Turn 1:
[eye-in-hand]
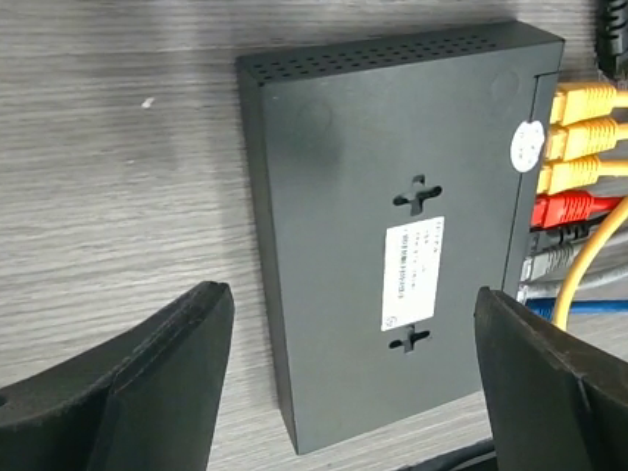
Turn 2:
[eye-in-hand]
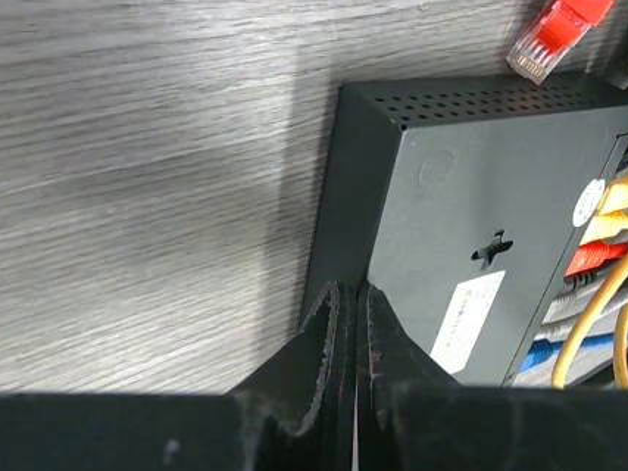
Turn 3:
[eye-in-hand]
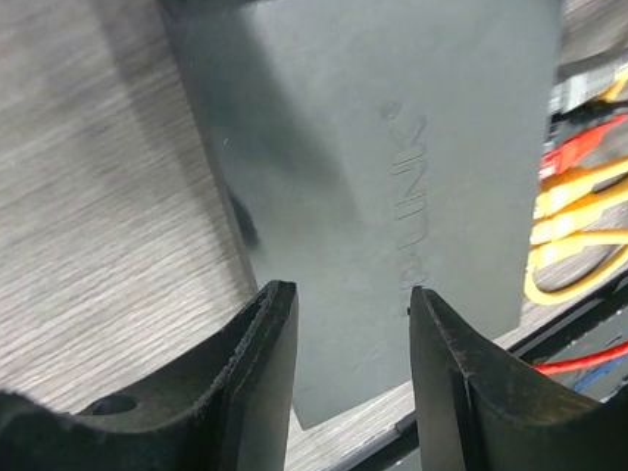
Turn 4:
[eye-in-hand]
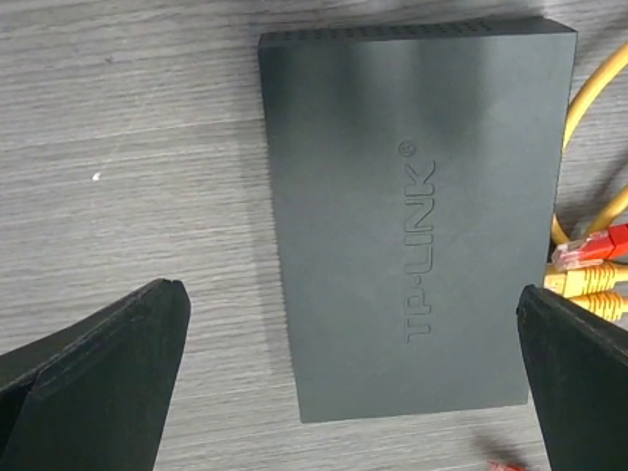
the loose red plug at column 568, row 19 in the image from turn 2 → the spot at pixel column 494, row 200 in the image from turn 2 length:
2.1in
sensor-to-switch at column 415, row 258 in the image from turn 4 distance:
8.3in
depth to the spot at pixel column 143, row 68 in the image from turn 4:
7.8in
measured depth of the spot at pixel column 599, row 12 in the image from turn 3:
7.5in
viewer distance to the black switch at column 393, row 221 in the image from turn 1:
7.4in
